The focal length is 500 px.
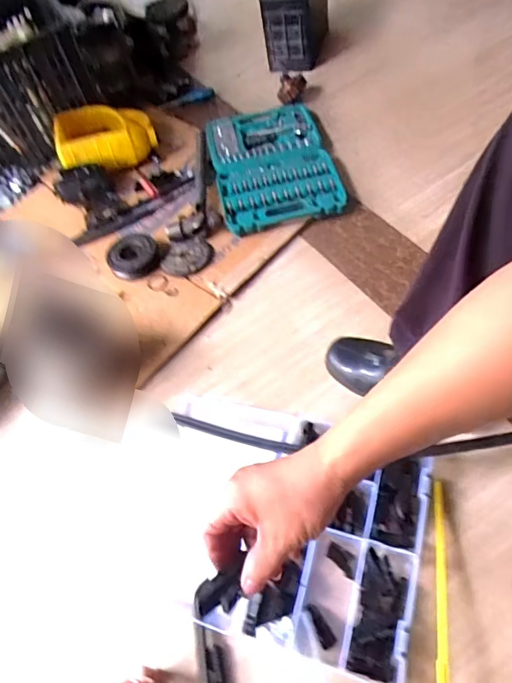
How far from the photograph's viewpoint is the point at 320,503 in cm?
36.6

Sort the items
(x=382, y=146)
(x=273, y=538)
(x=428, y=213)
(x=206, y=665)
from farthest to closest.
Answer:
(x=382, y=146) > (x=428, y=213) > (x=206, y=665) > (x=273, y=538)

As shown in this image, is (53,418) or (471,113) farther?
(471,113)

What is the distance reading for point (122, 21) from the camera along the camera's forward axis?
4.528ft

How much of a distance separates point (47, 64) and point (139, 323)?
0.67 meters

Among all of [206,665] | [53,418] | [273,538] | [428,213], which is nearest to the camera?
[273,538]

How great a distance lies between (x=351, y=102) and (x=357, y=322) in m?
0.67

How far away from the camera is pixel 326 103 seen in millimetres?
1255

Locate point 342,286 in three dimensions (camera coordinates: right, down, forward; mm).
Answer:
(163, -103, 929)

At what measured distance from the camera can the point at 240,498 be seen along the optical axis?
378mm

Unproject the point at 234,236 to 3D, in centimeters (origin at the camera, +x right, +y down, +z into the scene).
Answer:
(-4.4, -21.7, 102.3)

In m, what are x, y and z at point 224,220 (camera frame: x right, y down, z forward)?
(-0.064, -0.246, 1.011)

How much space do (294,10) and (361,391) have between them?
0.97 metres

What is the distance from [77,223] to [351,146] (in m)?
0.65

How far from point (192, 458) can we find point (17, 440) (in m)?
0.34

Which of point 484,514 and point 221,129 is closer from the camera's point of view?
point 484,514

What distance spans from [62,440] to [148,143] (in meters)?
0.69

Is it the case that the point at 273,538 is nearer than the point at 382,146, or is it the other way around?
the point at 273,538

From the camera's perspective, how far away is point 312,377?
2.756 ft

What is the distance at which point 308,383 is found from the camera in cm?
83.8

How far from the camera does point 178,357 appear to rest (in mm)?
900

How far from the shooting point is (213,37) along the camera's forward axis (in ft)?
4.97

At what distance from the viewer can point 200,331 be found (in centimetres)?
91.7
